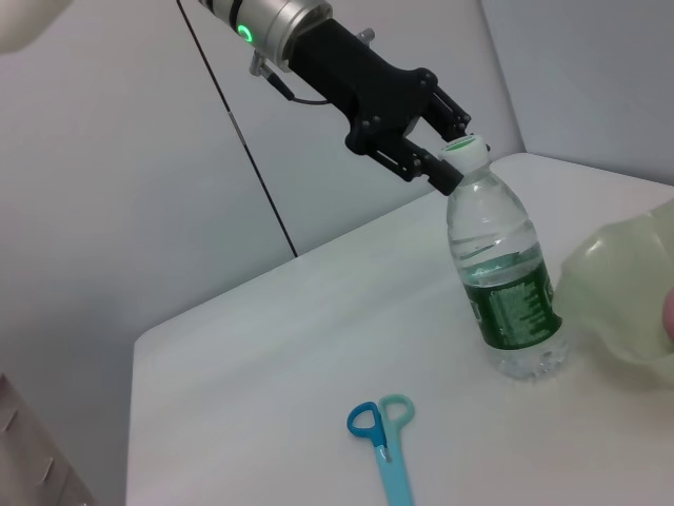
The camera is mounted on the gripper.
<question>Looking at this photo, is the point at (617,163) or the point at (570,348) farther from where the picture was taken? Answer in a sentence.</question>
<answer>The more distant is the point at (617,163).</answer>
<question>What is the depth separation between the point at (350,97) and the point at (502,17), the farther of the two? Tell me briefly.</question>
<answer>Close to 38.1 centimetres.</answer>
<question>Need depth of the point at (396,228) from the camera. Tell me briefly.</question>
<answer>Roughly 81.7 centimetres from the viewpoint.</answer>
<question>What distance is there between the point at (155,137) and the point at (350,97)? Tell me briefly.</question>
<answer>roughly 42.3 centimetres</answer>
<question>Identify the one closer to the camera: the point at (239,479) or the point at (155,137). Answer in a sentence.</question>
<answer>I'd say the point at (239,479).</answer>
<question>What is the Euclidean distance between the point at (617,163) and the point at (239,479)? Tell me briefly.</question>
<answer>~53.6 centimetres</answer>
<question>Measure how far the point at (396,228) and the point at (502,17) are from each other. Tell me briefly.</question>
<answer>About 29.6 centimetres, straight-line.</answer>
